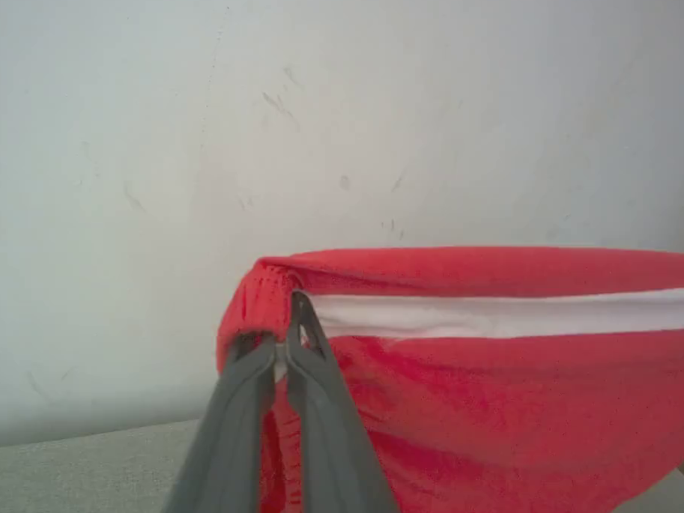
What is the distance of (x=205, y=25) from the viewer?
26.4 cm

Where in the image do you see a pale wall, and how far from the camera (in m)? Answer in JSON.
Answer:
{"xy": [189, 139], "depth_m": 0.307}

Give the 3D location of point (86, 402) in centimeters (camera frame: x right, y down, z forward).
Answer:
(-33.9, 19.5, 43.5)

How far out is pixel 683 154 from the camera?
0.616 metres

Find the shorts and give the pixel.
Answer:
[489, 378]

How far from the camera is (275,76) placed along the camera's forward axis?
0.307m

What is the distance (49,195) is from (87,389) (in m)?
0.276

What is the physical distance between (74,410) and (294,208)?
403 mm

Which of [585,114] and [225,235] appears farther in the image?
[585,114]

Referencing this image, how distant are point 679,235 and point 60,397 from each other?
3.629ft

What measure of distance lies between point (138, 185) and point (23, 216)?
0.102 meters

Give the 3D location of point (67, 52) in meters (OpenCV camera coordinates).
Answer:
(-0.193, -0.146, 0.237)

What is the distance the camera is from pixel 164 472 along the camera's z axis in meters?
0.319

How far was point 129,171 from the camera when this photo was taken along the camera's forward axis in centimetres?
30.1

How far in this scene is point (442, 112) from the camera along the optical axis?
1.294ft

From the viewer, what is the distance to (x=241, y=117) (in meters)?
0.314

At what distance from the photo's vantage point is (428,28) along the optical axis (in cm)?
33.7

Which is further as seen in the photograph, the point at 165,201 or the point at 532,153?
the point at 532,153

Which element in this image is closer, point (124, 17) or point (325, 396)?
point (325, 396)
